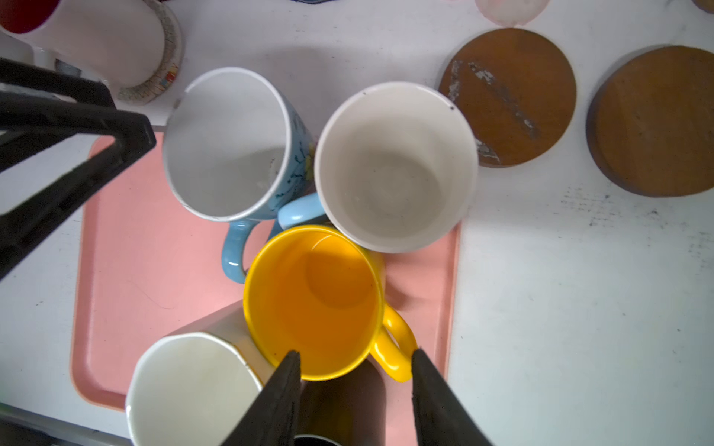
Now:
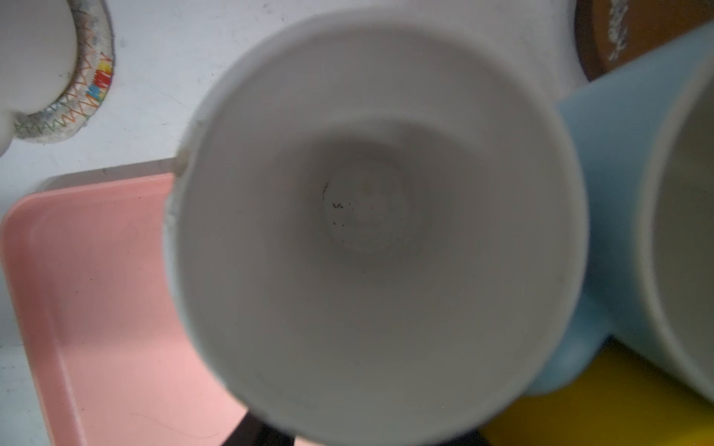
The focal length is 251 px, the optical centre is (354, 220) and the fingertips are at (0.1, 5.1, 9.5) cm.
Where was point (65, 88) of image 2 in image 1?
[149, 77]
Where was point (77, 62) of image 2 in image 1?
[159, 66]
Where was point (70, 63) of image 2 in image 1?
[156, 65]
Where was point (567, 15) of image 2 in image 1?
[436, 78]
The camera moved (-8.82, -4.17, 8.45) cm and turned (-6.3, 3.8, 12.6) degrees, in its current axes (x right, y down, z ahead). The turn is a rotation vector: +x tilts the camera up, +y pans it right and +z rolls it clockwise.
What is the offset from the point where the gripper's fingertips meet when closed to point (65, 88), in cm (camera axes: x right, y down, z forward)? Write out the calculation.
In image 1: (149, 77)
Lens distortion: small
Without the rotation = (149, 77) rotated by (6.3, -3.8, -12.6) degrees = (71, 85)
Disparity in x = 71 - 65 = 6 px, too small to triangulate
Depth: about 14.5 cm
Right of the camera: about -16.8 cm
Down from the camera: about -7.1 cm
From the fingertips = (right, down, depth) - fingertips = (-16.8, -7.1, 14.5) - (0.1, 5.1, 9.5) = (-16.9, -12.2, 5.0) cm
Is that point where the fingertips would close? no
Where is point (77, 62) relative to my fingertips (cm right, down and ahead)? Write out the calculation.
In image 1: (159, 66)
Lens distortion: small
Without the rotation = (159, 66) rotated by (6.3, -3.8, -12.6) degrees = (78, 70)
Disparity in y = 70 - 62 = 8 px, too small to triangulate
Depth: about 14.6 cm
Right of the camera: about -16.2 cm
Down from the camera: about -8.6 cm
From the fingertips = (right, down, depth) - fingertips = (-16.2, -8.6, 14.6) - (0.1, 5.1, 9.5) = (-16.3, -13.7, 5.1) cm
Is that point where the fingertips would close? no
